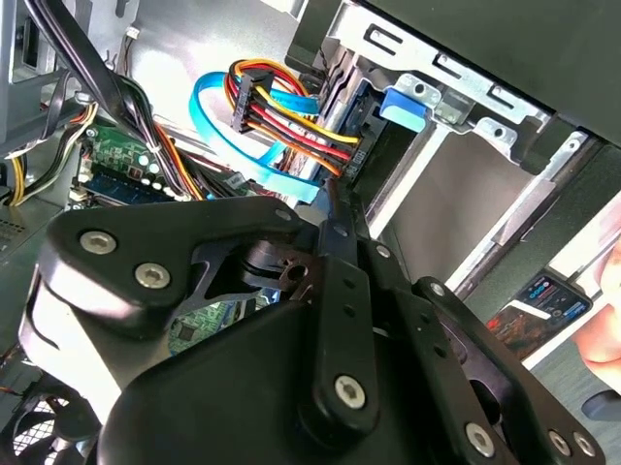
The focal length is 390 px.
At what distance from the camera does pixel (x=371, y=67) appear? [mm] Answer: I'd say 148 millimetres.
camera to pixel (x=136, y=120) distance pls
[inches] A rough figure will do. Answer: 9 inches.
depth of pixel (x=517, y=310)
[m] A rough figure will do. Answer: Its depth is about 0.39 metres.
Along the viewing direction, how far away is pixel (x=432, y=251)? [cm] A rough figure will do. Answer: That's 24 centimetres.
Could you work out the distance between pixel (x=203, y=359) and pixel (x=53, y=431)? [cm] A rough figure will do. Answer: approx 35 centimetres
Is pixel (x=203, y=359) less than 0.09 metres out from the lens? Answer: yes
